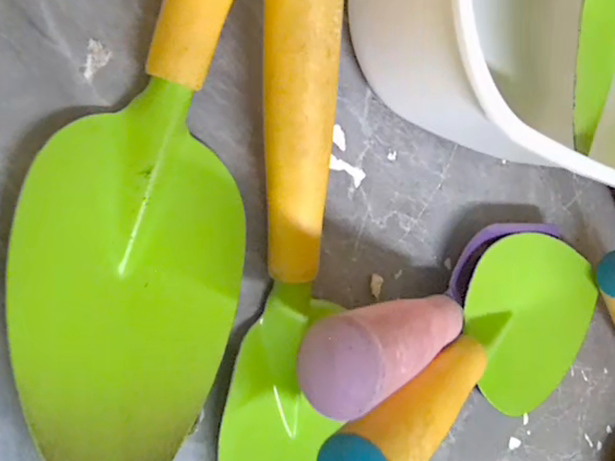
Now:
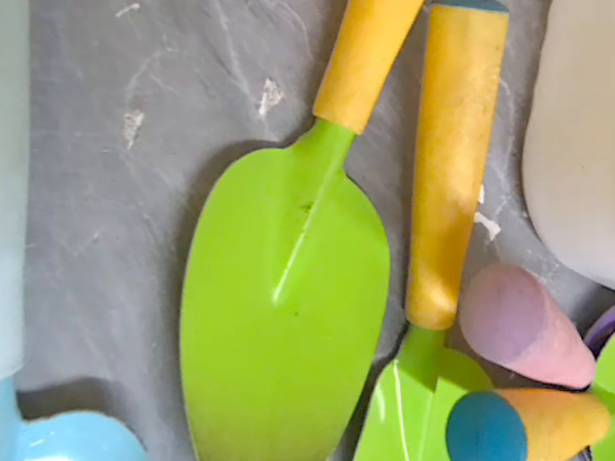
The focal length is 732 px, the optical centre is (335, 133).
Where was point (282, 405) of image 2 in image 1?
[136, 381]
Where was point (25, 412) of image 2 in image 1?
out of view
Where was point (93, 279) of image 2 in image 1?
out of view
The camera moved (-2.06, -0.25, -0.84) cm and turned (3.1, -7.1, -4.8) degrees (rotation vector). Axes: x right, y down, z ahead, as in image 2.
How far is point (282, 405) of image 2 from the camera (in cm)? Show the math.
Match in image 1: (136, 381)
Lens distortion: small, but non-square pixels can throw off triangulation
Depth by eye: about 21.5 cm
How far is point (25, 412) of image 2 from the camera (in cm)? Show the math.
Match in image 1: out of view, so can't triangulate
Depth by eye: about 18.1 cm
